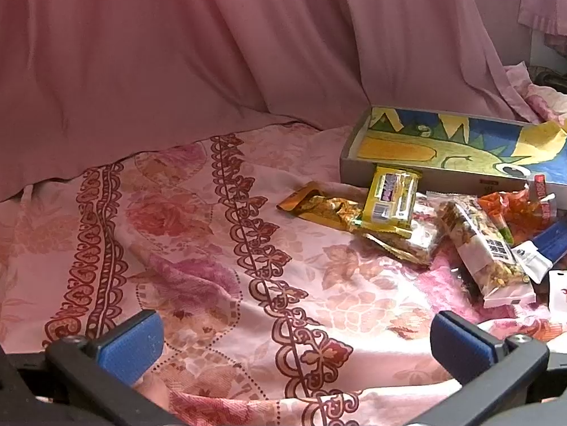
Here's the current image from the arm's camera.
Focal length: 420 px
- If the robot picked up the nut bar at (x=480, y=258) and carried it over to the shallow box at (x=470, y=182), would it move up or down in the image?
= up
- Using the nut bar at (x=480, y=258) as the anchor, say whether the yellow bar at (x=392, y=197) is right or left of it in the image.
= left
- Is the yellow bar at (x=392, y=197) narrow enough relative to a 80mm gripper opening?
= yes
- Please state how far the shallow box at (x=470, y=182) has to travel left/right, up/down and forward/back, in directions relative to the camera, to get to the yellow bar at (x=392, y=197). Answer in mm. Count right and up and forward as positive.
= -106, -20, -29
